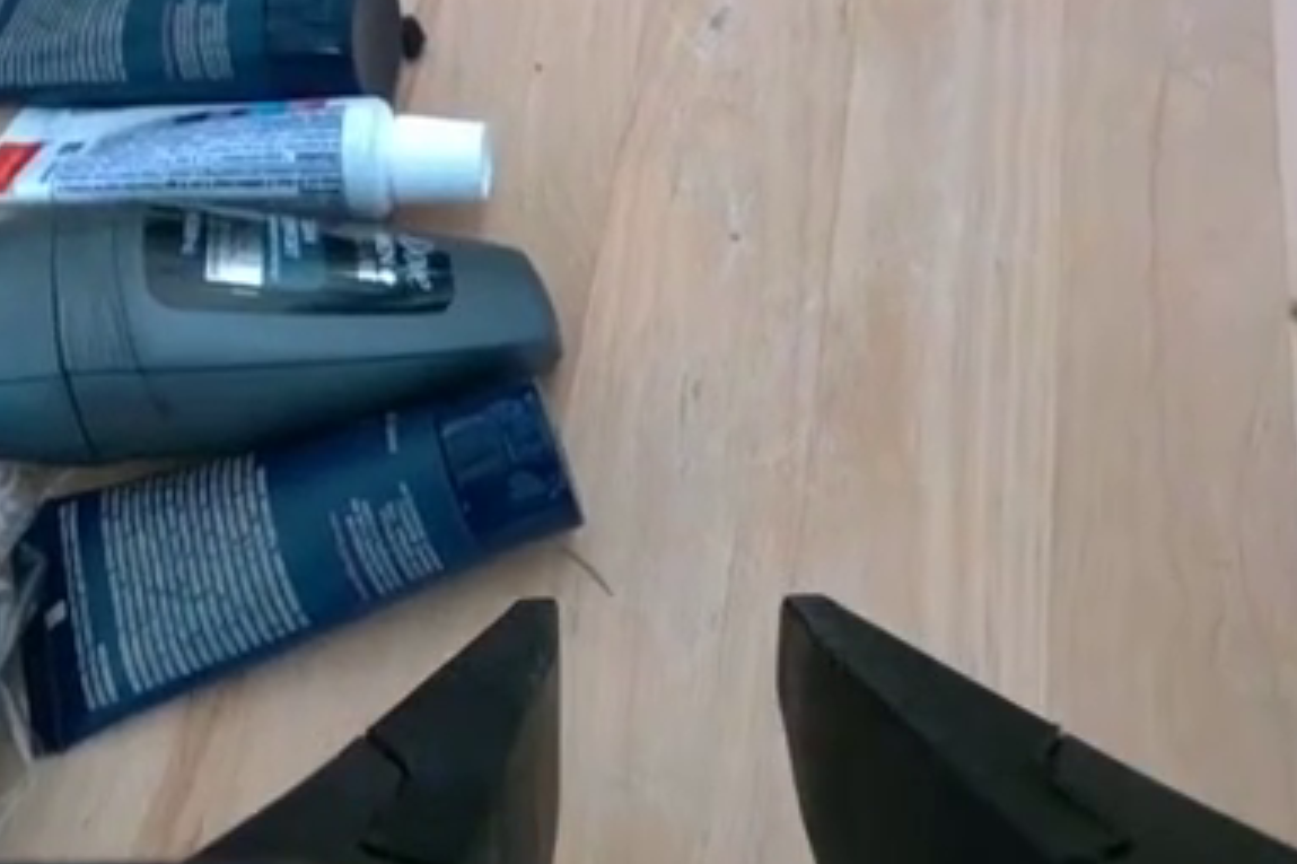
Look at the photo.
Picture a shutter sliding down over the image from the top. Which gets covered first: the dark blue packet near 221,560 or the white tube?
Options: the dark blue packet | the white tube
the white tube
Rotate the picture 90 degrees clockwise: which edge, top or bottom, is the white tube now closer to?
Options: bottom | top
top
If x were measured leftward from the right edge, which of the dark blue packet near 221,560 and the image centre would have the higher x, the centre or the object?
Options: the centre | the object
the object
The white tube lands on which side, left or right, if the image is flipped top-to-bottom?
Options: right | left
left
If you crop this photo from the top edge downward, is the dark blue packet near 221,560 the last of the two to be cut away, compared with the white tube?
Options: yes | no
yes
